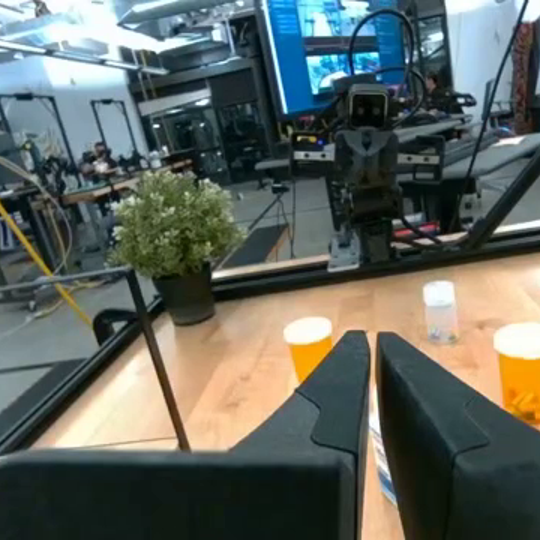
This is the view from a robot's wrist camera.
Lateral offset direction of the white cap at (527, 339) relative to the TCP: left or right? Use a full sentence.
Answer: To line up with the white cap at (527, 339), the gripper must shift right.
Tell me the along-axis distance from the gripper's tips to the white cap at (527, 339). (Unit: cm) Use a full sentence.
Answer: Moving straight along its axis, the tool tip reaches the level of the white cap at (527, 339) after 22.7 centimeters.
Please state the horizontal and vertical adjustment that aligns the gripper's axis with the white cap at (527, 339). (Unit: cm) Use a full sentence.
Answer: The alignment correction needed for the white cap at (527, 339) in the gripper's frame is 14.1 centimeters to the right and 11.3 centimeters down.
